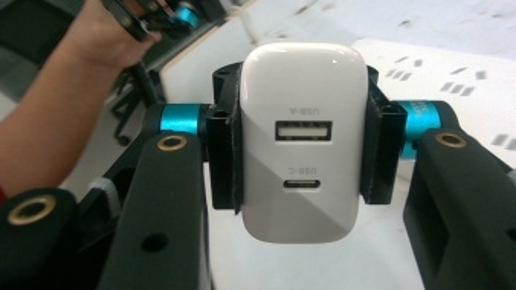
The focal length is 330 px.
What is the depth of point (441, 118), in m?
0.092
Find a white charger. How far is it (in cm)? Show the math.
Pixel: (303, 92)
Endpoints: (303, 43), (303, 241)
Apparent size = 241 − 43 = 198 px
Physical size ≈ 5.9 cm
Depth = focal length × physical size / apparent size = 330 × 5.9 / 198 = 9.8 cm
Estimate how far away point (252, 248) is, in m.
0.235
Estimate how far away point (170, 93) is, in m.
0.495
